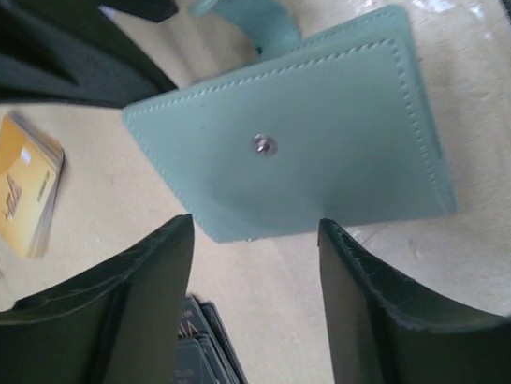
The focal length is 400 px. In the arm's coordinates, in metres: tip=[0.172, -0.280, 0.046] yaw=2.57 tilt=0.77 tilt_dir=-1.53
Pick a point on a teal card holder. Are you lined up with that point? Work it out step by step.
Teal card holder: pixel (294, 142)
Where the gripper would land if it went straight down: (270, 218)
Gap right in the image ≈ 0.016 m
Gap up in the image ≈ 0.034 m
Image right, in the arm's axes = (cos(yaw), sin(yaw)) = (cos(2.57), sin(2.57)) = (-0.841, 0.541)
Image up, in the arm's axes = (-sin(yaw), cos(yaw)) = (-0.541, -0.841)
Move = gap right × image right + gap up × image up = 0.016 × (-0.841, 0.541) + 0.034 × (-0.541, -0.841) = (-0.032, -0.020) m
Target = tip + move = (0.172, -0.280) + (-0.032, -0.020) = (0.140, -0.300) m
Length of the move = √((-0.032)² + (-0.020)²) = 0.038 m
Lined up (within 0.02 m)? 0.038 ≥ 0.02, so no
